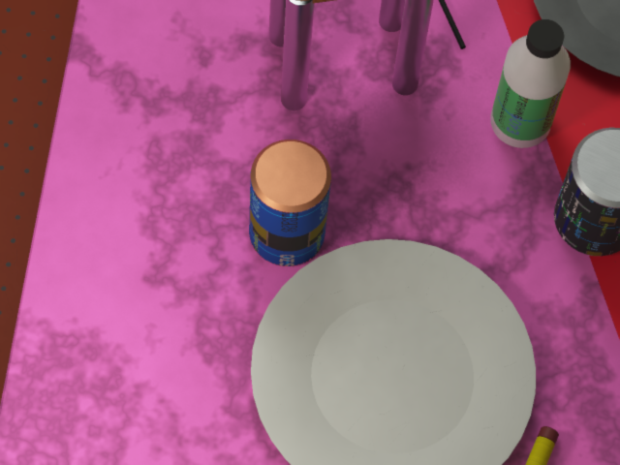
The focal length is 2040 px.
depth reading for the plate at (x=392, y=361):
172 cm.
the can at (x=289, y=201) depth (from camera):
165 cm.
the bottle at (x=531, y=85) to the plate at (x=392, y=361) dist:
26 cm.
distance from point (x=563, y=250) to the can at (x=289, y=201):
27 cm.
